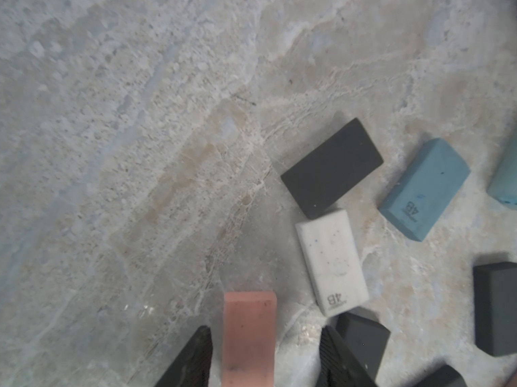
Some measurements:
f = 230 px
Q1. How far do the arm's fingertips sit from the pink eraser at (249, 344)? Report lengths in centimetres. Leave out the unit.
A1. 1.4

